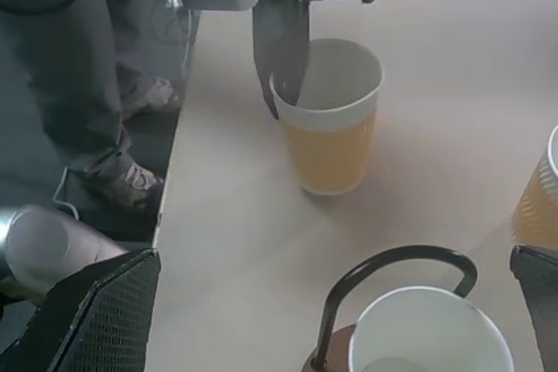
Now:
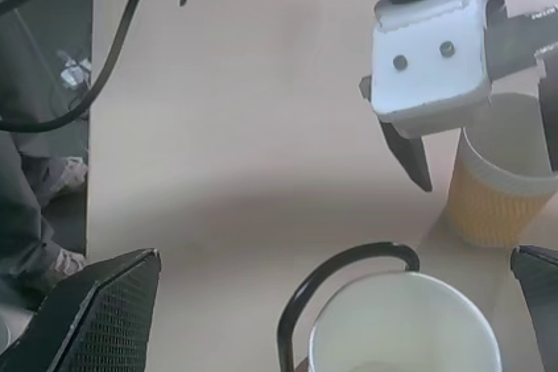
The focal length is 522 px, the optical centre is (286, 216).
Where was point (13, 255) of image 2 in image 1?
[91, 153]
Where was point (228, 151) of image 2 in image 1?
hidden
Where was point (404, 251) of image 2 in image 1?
[462, 261]
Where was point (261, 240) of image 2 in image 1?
[326, 206]
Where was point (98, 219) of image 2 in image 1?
[181, 150]
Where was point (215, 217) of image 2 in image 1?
[288, 173]
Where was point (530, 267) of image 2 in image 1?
on the gripper
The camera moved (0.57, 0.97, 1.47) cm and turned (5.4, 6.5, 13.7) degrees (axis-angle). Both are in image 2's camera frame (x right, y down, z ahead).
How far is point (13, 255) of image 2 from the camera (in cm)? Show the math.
In image 1: (91, 153)
Lens distortion: small
With the camera's turn undone = (91, 153) rotated by (-5.4, -6.5, -13.7) degrees = (17, 258)
Disparity in x = 17 - 13 = 4 px, too small to triangulate
Depth by eye ≈ 108.5 cm
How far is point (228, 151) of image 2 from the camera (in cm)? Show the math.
In image 1: hidden, so can't triangulate
Depth by eye ≈ 41.5 cm
